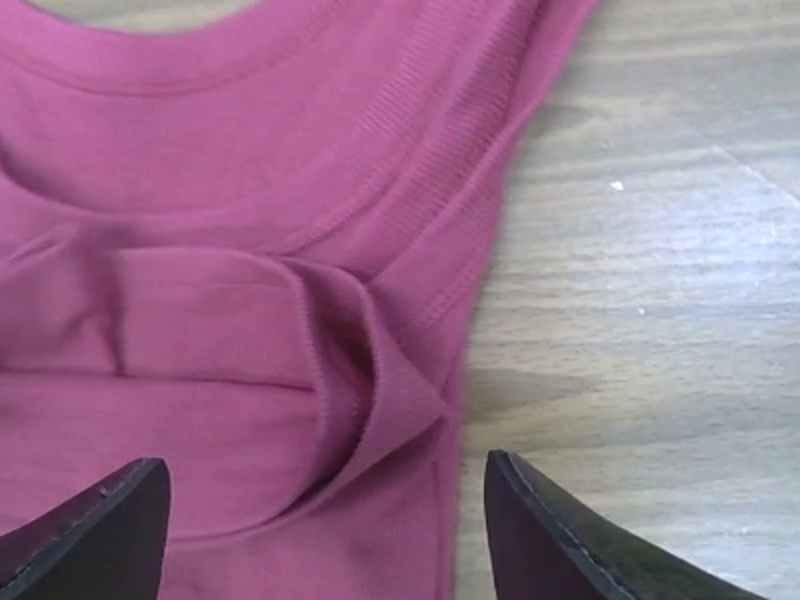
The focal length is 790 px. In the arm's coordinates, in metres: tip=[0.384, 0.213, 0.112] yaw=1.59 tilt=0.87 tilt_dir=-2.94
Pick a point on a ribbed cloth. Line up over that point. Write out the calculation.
Ribbed cloth: at (199, 247)
Where the gripper would land: (367, 448)
Gap right in the image ≈ -0.057 m
Gap up in the image ≈ 0.054 m
Image right, in the arm's axes = (cos(yaw), sin(yaw)) = (cos(1.59), sin(1.59)) = (-0.019, 1.000)
Image up, in the arm's axes = (-sin(yaw), cos(yaw)) = (-1.000, -0.019)
Move = gap right × image right + gap up × image up = -0.057 × (-0.019, 1.000) + 0.054 × (-1.000, -0.019) = (-0.053, -0.058) m
Goal = tip + move = (0.384, 0.213) + (-0.053, -0.058) = (0.331, 0.155) m
Distance to move = √((-0.053)² + (-0.058)²) = 0.079 m
Already lined up (within 0.02 m)? 0.079 ≥ 0.02, so no
